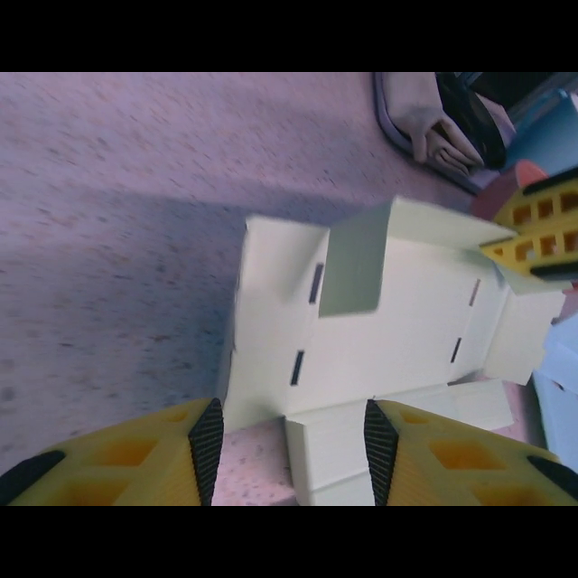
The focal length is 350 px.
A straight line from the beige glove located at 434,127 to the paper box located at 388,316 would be 23 cm long.
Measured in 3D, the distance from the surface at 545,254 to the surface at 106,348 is 22 cm.
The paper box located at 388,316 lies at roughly 21 cm from the camera.
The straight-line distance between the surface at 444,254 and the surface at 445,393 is 11 cm.
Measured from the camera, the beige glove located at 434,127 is 34 cm away.
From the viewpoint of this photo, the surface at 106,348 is 16 cm away.
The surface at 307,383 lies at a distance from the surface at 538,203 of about 15 cm.
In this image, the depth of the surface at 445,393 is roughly 26 cm.
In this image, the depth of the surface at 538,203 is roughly 18 cm.
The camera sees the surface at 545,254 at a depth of 18 cm.
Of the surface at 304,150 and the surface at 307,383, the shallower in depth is the surface at 307,383.
